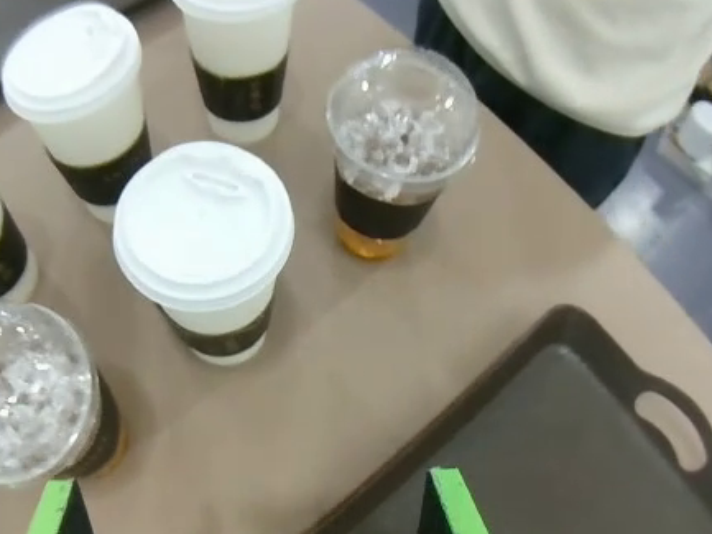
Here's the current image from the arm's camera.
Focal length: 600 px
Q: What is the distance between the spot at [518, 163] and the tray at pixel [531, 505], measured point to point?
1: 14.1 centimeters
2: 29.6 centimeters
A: 2: 29.6 centimeters
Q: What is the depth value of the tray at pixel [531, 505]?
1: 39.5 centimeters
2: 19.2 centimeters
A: 1: 39.5 centimeters
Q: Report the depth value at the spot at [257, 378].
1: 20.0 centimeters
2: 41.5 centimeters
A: 2: 41.5 centimeters
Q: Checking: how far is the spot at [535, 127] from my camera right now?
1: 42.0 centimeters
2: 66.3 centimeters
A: 2: 66.3 centimeters
